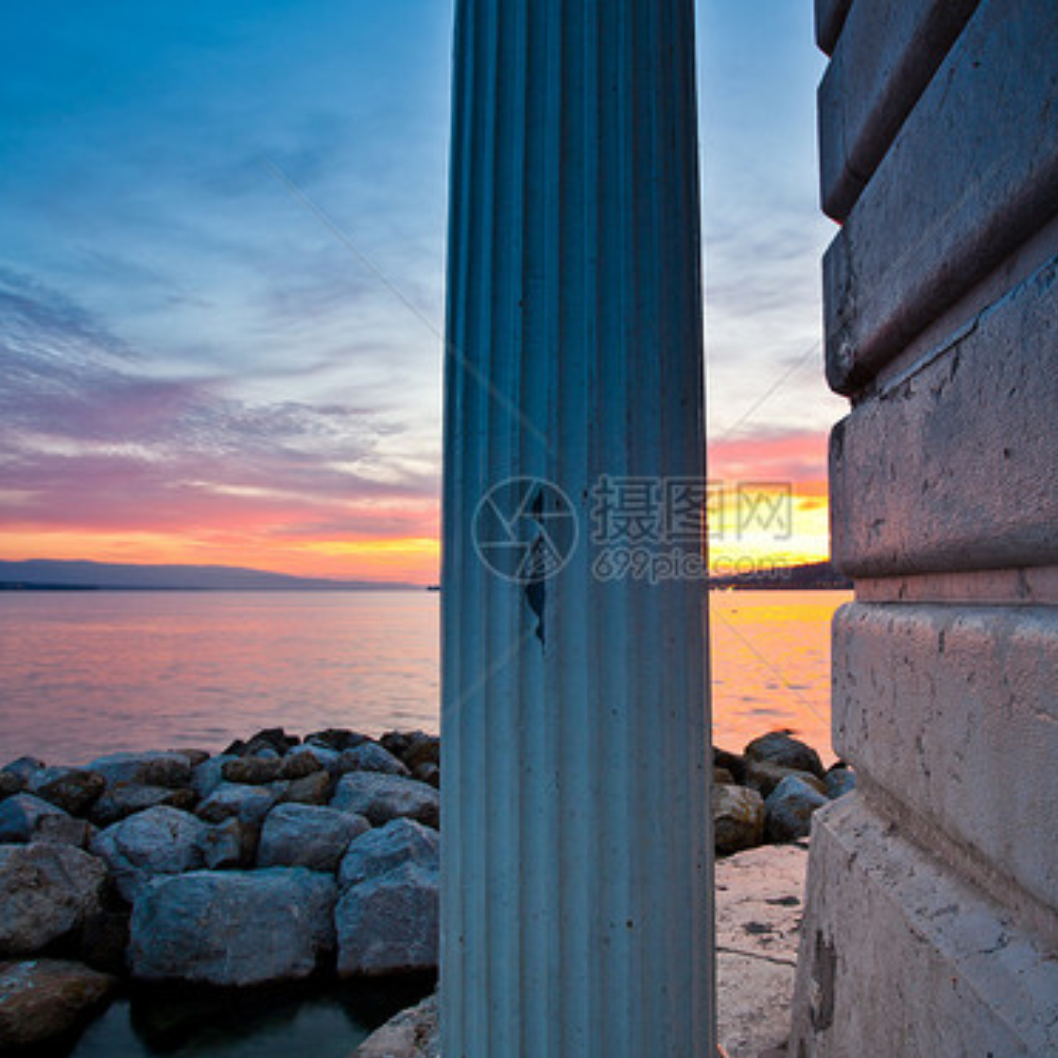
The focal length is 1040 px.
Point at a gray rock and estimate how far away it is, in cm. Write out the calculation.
Location: (234, 926)
Endpoints: (129, 940), (330, 917)
Size in the image = √((330 - 129)² + (940 - 917)²) = 202 px
Actual size ≈ 95.0 cm
Distance from the camera = focal length · actual size / size in the image = 1040 · 95.0 / 202 = 489.1 cm
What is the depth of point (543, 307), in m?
2.536
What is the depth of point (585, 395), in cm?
251.2
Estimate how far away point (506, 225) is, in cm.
256.6
